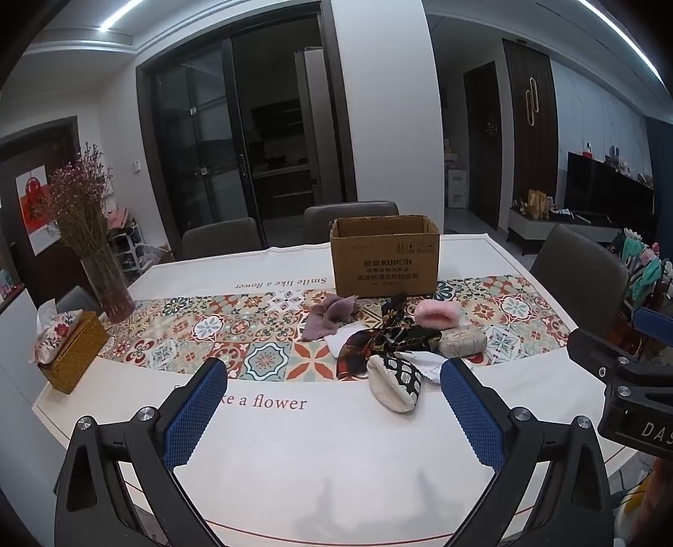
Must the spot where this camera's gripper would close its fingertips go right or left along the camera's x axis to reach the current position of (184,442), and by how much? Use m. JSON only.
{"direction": "left", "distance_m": 0.051}

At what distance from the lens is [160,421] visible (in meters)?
0.062

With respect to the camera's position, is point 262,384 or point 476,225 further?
point 476,225

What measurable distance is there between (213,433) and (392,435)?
0.903ft

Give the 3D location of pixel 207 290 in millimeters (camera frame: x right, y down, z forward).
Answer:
(-389, 12, 733)

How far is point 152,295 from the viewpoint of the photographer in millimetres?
758

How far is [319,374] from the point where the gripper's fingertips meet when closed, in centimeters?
31.7

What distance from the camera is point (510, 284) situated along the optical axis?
1.841 feet

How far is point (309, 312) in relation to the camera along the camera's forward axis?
56.9 centimetres

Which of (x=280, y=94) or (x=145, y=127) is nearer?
(x=145, y=127)

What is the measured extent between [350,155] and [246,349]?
4.544 feet

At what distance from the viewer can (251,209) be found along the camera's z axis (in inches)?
69.91

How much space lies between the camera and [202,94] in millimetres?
1299

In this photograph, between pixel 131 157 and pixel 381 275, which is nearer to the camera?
pixel 381 275

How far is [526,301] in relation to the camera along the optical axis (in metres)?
0.495

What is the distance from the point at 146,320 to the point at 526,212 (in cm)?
295.0

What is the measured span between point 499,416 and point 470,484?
0.291m

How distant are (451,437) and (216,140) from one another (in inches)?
79.88

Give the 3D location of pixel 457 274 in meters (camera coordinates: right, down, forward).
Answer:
(0.332, -0.032, 0.636)

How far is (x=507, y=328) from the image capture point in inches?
17.34

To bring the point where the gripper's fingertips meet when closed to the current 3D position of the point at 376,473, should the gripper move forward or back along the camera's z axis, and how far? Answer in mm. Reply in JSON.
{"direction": "forward", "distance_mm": 136}

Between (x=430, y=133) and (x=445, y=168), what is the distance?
246.0cm

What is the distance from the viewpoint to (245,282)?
740 millimetres

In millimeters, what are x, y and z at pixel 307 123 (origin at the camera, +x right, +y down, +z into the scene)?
(-188, -1165, 1580)

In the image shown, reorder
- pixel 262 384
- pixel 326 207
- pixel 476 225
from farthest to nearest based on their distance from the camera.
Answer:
pixel 476 225, pixel 326 207, pixel 262 384

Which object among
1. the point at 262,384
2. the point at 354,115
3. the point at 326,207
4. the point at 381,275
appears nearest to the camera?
the point at 262,384

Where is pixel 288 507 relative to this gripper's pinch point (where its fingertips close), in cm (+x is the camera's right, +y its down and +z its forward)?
(-5.7, 24.4, 10.3)
